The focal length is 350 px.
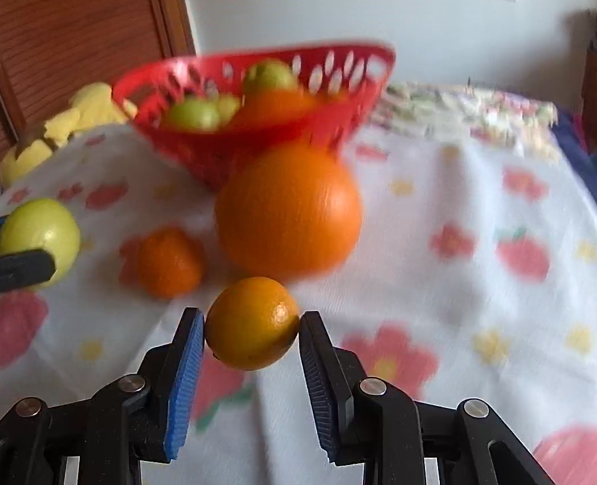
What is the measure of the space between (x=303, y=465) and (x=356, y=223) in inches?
5.02

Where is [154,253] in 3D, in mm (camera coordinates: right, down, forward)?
(-85, 7, 197)

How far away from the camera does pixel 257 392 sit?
0.17m

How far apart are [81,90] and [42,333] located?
28.29 inches

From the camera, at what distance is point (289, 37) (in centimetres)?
190.9

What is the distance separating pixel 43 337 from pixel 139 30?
120.2 cm

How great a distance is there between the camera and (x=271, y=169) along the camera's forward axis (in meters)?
0.18

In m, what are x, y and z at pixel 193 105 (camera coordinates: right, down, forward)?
(-0.083, -0.112, 0.263)

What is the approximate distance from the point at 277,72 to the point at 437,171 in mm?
178

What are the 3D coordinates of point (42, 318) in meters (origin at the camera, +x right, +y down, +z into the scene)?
(-0.184, 0.059, 0.202)

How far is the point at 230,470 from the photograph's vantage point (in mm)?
138

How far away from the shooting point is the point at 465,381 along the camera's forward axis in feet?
0.53

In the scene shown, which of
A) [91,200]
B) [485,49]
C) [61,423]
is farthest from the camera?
[485,49]

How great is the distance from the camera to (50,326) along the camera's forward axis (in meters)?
0.20

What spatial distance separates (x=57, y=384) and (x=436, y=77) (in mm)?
2173

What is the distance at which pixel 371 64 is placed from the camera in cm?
30.1

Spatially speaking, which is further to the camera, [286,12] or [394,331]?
[286,12]

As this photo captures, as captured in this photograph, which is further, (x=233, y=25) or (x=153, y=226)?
(x=233, y=25)

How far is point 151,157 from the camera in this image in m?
0.37

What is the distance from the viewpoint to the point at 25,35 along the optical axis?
585 millimetres

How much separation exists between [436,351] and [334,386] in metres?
0.12

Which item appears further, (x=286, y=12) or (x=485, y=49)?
(x=286, y=12)

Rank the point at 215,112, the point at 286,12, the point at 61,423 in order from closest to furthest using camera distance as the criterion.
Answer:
the point at 61,423 → the point at 215,112 → the point at 286,12
